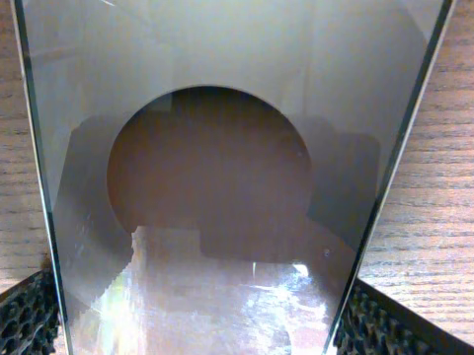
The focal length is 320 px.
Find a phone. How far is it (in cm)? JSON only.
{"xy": [222, 109], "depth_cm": 7.1}
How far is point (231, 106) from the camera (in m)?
0.071
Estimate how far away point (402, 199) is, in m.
0.082
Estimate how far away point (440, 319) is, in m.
0.099
